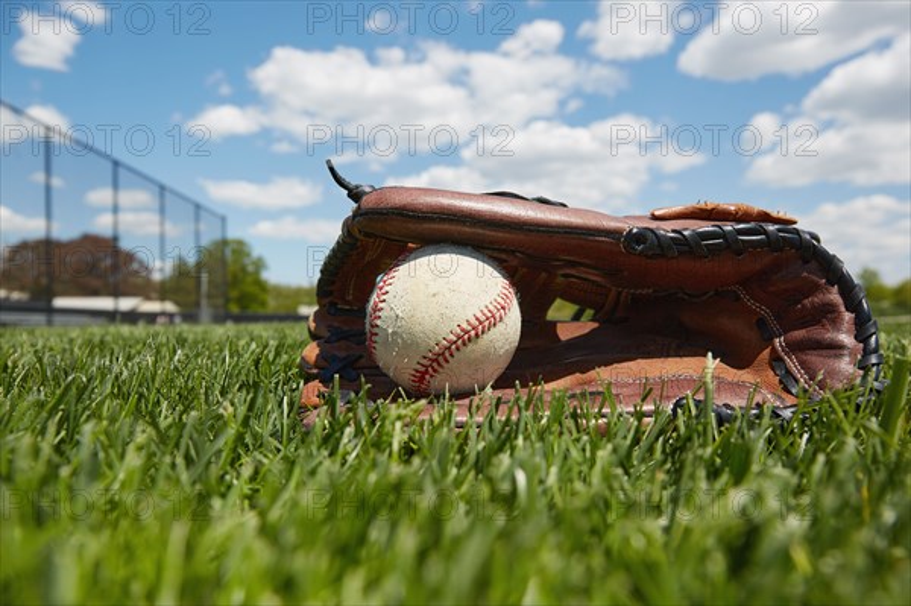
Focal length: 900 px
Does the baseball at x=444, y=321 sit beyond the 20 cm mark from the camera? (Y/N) Y
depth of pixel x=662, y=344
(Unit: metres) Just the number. 0.504
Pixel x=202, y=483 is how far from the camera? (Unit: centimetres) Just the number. 30.4
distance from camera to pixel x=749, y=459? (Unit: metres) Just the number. 0.322
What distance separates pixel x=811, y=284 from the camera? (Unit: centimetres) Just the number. 45.0
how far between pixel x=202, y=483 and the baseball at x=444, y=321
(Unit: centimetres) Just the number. 15.2
